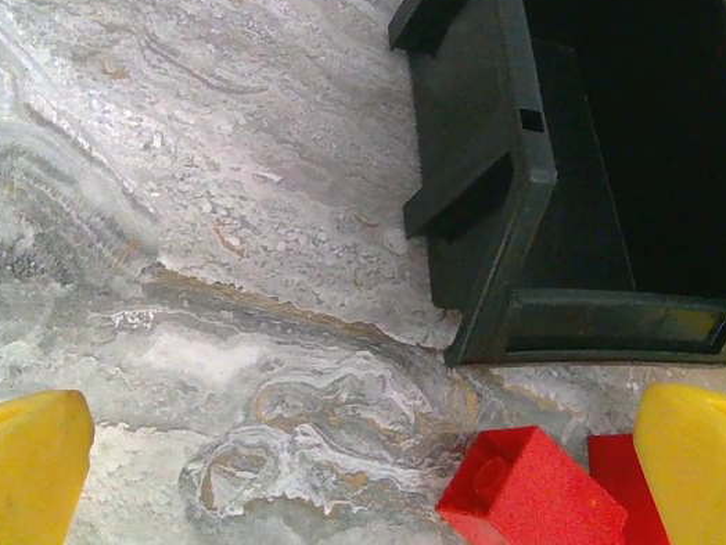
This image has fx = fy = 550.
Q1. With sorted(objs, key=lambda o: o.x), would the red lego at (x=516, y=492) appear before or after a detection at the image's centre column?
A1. after

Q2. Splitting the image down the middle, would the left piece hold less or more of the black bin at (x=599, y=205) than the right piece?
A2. less

